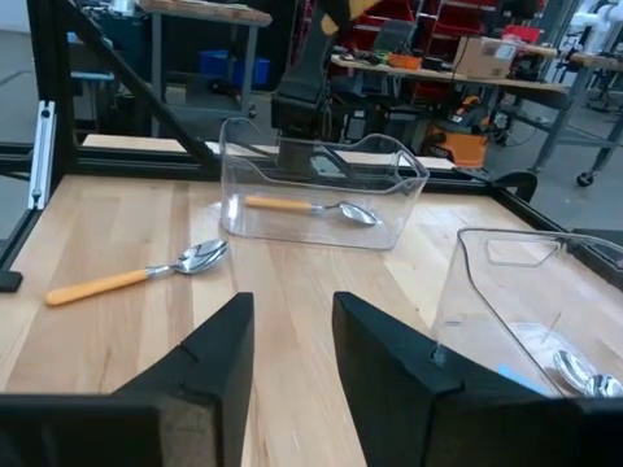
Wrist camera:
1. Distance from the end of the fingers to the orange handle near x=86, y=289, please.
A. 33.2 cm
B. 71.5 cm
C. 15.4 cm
A.
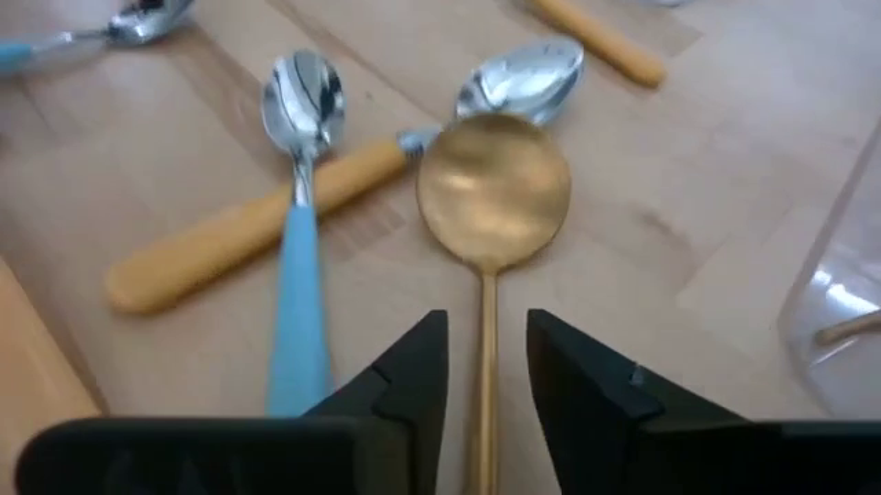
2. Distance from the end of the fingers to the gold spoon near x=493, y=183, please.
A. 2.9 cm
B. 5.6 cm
B.
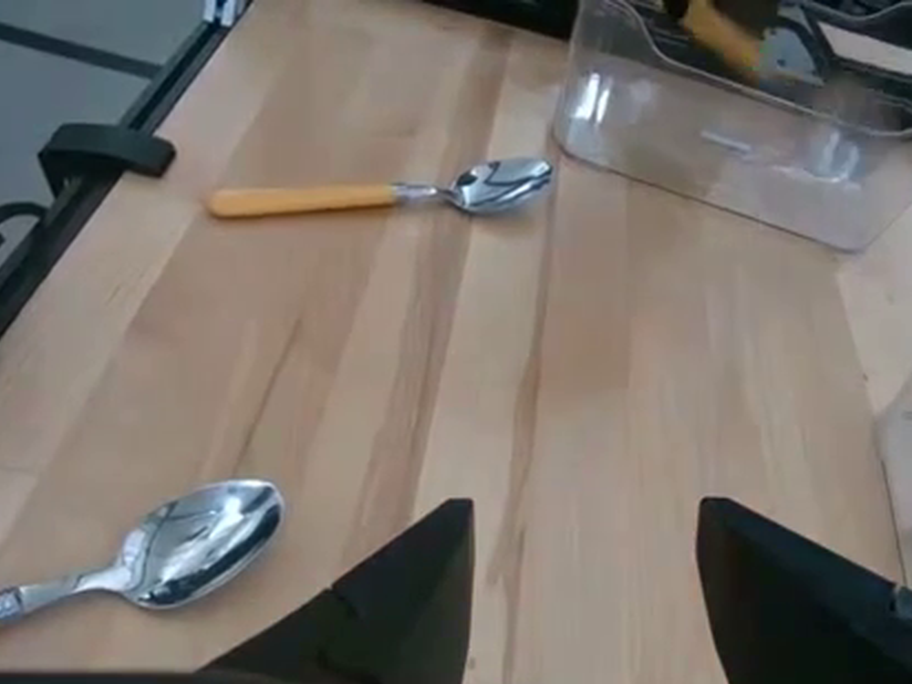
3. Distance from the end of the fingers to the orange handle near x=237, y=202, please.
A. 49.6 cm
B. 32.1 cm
B.
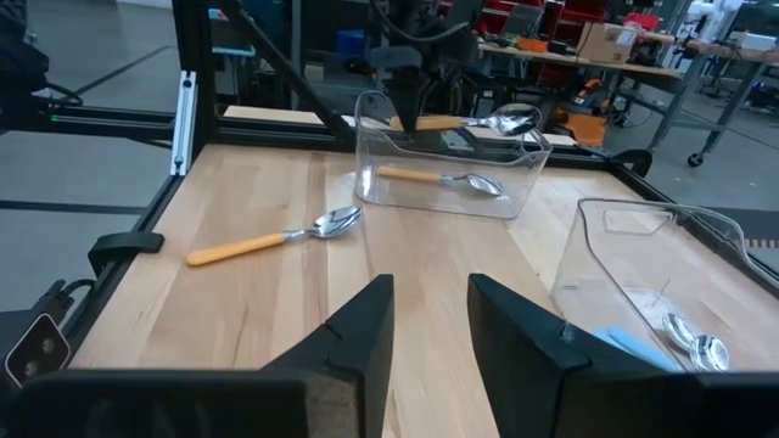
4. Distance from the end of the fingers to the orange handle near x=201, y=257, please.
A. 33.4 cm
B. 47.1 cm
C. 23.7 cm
A.
